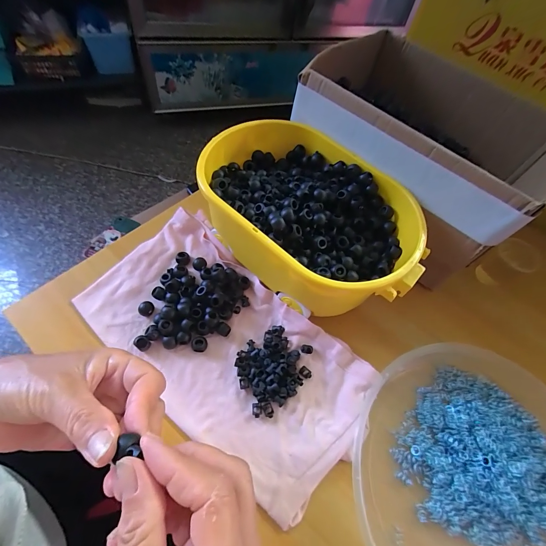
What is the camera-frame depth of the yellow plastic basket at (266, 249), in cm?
32.3
